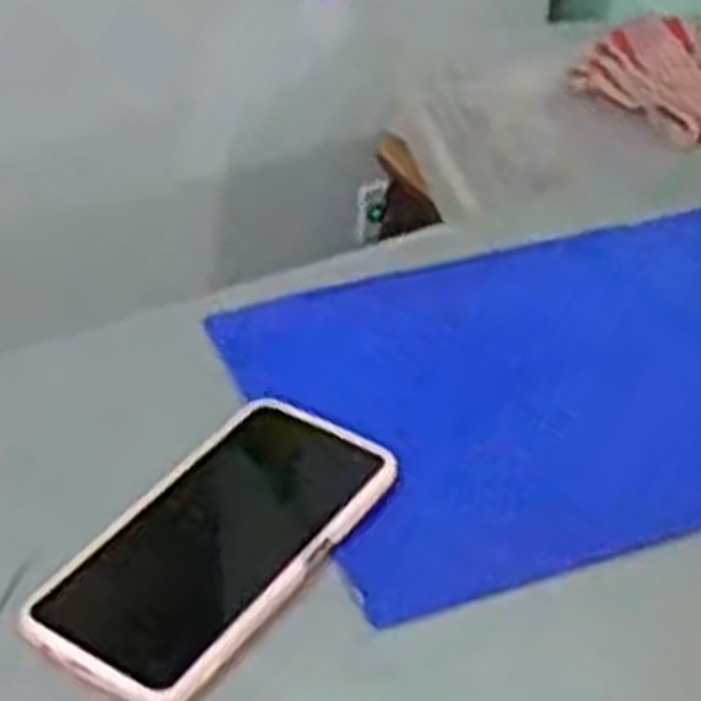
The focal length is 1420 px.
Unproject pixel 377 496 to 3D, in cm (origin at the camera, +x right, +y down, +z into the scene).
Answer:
(1.2, 6.6, 64.3)

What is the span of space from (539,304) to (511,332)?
0.098 feet

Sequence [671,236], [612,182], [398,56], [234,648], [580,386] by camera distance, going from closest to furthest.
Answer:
1. [234,648]
2. [580,386]
3. [671,236]
4. [612,182]
5. [398,56]

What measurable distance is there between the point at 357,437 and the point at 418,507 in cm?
4.8

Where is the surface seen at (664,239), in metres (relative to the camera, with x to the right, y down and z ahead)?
(0.177, -0.062, 0.800)

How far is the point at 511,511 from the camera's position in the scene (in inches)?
25.32

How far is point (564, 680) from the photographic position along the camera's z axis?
1.905 ft

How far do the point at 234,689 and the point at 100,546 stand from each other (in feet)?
0.305

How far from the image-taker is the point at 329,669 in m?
0.577

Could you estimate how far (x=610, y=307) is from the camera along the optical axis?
2.430 ft

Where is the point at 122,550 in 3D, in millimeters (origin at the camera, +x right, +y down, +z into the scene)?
(-98, 86, 612)

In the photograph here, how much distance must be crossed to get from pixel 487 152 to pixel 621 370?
0.417 metres

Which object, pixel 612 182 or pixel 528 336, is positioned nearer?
pixel 528 336

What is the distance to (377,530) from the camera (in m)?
0.631

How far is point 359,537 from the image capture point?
627 mm

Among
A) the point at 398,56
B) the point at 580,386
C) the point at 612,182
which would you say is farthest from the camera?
the point at 398,56

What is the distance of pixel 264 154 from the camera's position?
1.259m

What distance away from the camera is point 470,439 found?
2.202ft

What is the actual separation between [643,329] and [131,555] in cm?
29.0

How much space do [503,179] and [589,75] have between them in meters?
0.173

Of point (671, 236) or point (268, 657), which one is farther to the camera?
point (671, 236)

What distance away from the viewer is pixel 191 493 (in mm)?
638
